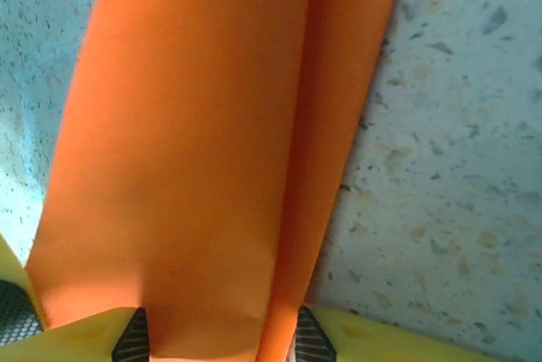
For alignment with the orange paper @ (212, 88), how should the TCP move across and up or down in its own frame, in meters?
Left 0.002 meters and up 0.045 meters
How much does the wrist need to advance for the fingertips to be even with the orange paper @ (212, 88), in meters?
Around 0.015 meters
